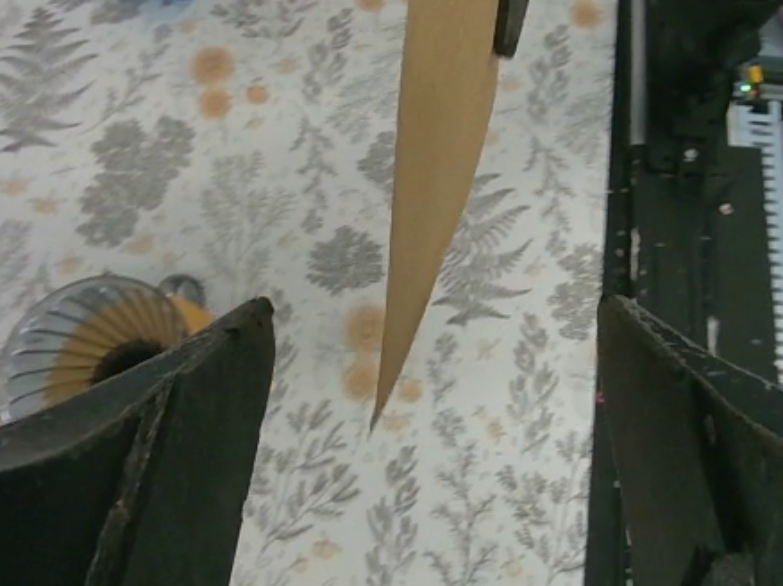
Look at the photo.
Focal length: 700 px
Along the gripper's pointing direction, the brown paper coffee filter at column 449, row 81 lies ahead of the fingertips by 2.2 centimetres.
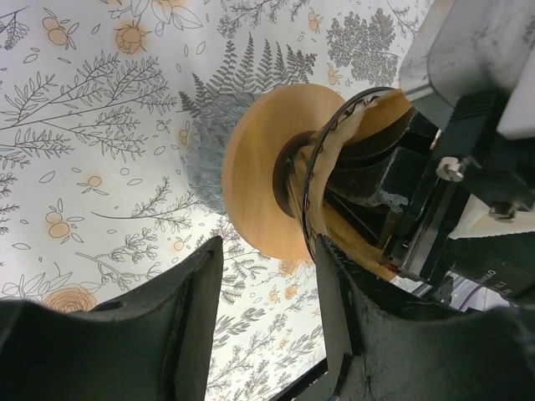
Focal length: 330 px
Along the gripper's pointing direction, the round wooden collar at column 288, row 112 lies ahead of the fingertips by 8.7 centimetres.
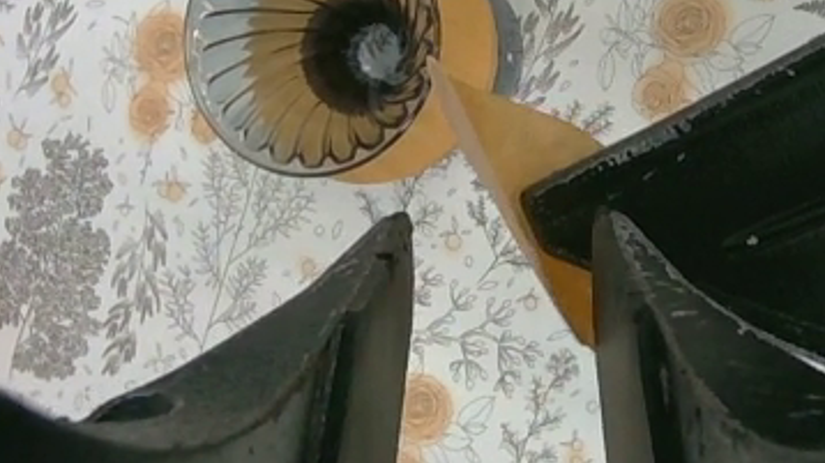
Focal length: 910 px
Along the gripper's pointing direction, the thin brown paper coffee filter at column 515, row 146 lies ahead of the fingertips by 1.9 centimetres.
